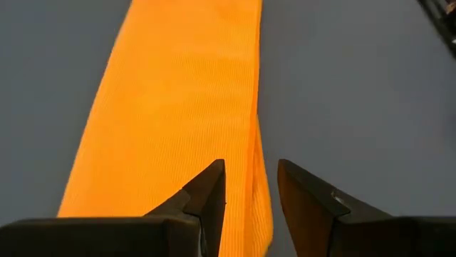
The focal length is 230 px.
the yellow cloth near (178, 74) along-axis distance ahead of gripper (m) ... 0.133
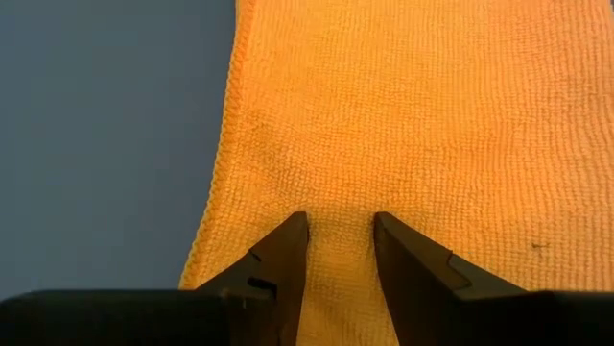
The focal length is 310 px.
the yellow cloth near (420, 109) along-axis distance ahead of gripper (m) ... 0.020
